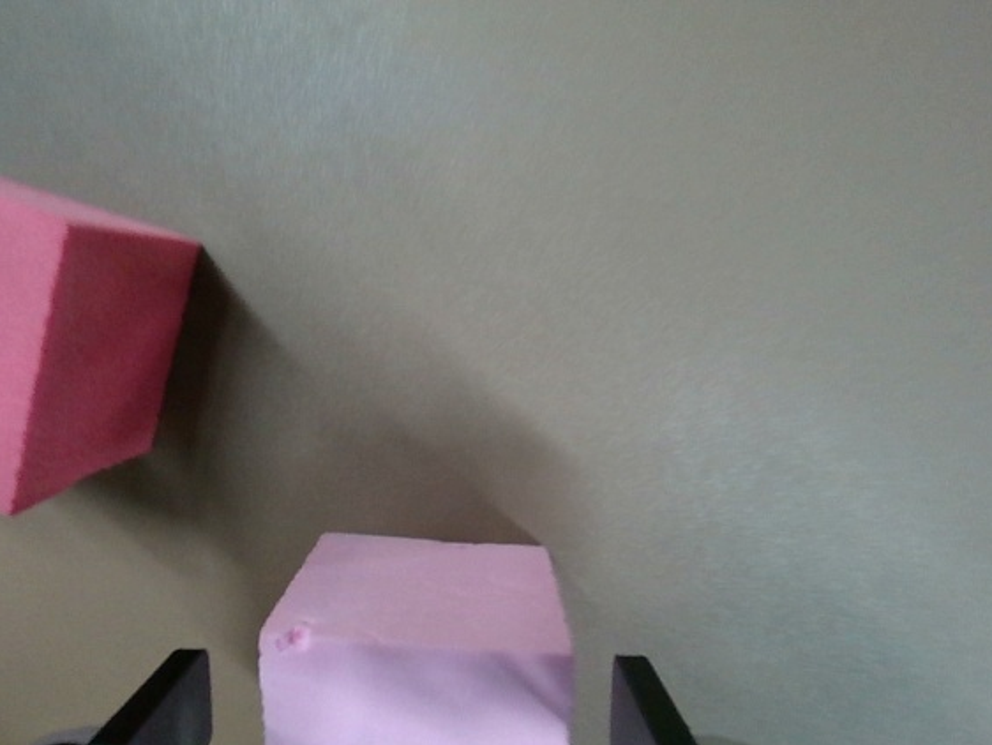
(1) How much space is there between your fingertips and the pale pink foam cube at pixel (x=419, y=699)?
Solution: 0.043 meters
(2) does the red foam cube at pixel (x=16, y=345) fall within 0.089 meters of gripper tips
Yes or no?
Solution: no
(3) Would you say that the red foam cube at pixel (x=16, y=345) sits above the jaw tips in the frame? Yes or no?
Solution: yes
